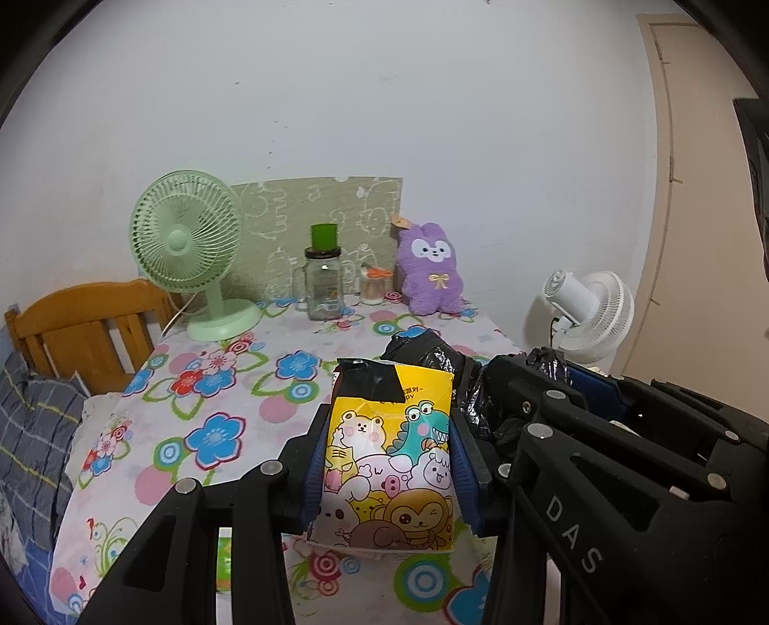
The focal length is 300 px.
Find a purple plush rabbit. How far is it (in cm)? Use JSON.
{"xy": [426, 259], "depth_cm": 60.7}
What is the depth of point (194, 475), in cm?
25.1
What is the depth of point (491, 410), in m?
0.125
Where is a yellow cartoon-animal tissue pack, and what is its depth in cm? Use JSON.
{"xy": [388, 491], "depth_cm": 9.1}
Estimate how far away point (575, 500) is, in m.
0.043
